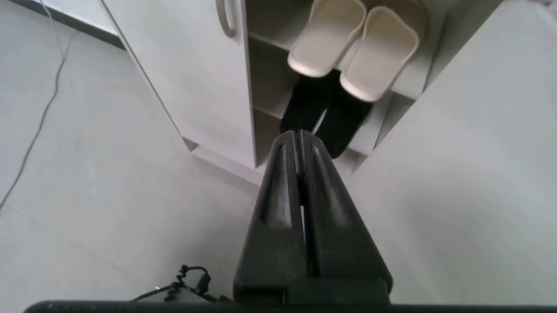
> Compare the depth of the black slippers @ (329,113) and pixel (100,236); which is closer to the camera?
The black slippers @ (329,113).
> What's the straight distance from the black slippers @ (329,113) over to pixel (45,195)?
Around 96.2 cm.
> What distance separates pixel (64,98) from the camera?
Around 107.7 cm.
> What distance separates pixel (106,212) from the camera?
Around 91.2 cm.
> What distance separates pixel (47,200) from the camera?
Around 93.5 cm.
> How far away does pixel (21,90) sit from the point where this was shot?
Around 110.1 cm.
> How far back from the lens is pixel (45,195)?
Around 94.1 cm.
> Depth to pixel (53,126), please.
Around 103.0 cm.
